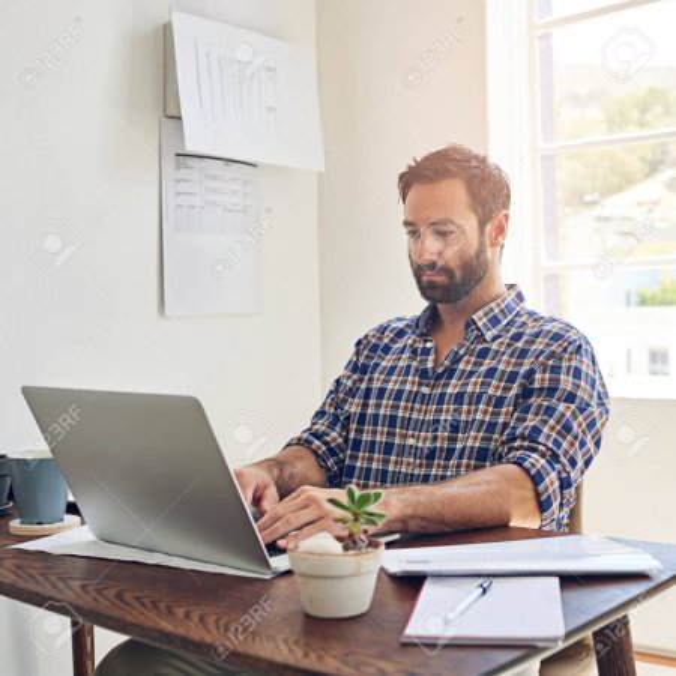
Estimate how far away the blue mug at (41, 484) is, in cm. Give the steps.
Endpoints: (38, 453), (38, 524)
Actual span ≈ 10.7 cm
Apparent span = 524 − 453 = 71 px
Focal length ≈ 990 px
Depth = focal length × actual span ÷ apparent span = 990 × 10.7 ÷ 71 = 149.2 cm
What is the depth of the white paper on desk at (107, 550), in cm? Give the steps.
Endpoints: (16, 544), (274, 573)
Actual span ≈ 34.6 cm
Apparent span = √((274 − 16)² + (573 − 544)²) = 260 px
Depth = focal length × actual span ÷ apparent span = 990 × 34.6 ÷ 260 = 131.7 cm
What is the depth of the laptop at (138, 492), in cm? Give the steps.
Endpoints: (22, 388), (288, 569)
Actual span ≈ 39.2 cm
Apparent span = √((288 − 22)² + (569 − 388)²) = 322 px
Depth = focal length × actual span ÷ apparent span = 990 × 39.2 ÷ 322 = 120.5 cm
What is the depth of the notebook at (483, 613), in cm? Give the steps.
Endpoints: (411, 612), (563, 612)
Actual span ≈ 14.9 cm
Apparent span = 563 − 411 = 152 px
Depth = focal length × actual span ÷ apparent span = 990 × 14.9 ÷ 152 = 97.0 cm
